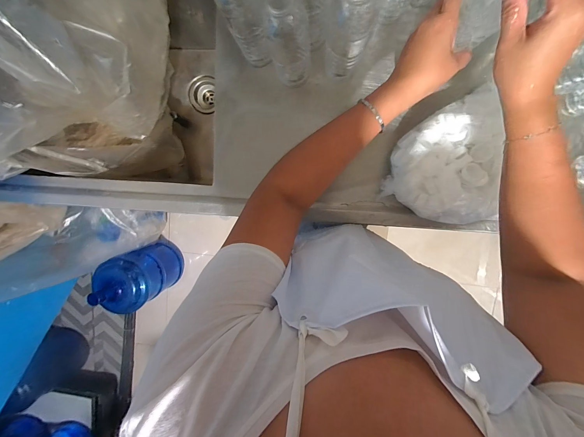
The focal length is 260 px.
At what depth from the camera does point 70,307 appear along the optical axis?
1.59m

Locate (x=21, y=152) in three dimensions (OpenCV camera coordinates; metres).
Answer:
(-0.514, -0.126, 0.489)

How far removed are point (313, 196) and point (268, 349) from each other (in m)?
0.21

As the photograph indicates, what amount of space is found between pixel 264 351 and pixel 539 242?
33.2 centimetres

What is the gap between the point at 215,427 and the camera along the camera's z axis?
6.03 inches

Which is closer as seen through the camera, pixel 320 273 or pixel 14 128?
pixel 320 273

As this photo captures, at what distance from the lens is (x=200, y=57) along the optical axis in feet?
2.77

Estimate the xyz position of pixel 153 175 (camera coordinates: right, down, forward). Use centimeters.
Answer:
(-39.1, -12.2, 72.8)

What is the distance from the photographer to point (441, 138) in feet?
1.37

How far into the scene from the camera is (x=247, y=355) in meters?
0.18

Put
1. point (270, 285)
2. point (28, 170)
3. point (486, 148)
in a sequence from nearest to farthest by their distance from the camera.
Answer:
point (270, 285), point (486, 148), point (28, 170)

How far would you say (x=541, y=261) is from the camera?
294 mm

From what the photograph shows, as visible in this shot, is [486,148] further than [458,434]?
Yes

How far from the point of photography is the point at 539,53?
250 millimetres

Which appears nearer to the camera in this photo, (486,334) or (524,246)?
(486,334)

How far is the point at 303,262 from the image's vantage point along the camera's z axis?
29.0 cm

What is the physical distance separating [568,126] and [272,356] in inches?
24.10

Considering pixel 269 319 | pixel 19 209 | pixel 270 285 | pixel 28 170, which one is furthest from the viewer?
pixel 19 209

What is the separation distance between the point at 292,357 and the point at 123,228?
126.5 centimetres

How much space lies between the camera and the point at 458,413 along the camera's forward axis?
0.18 m

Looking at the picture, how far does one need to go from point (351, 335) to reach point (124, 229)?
1282 mm

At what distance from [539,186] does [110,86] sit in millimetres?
678

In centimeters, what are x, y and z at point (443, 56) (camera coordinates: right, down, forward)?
(18.2, -19.6, 31.0)
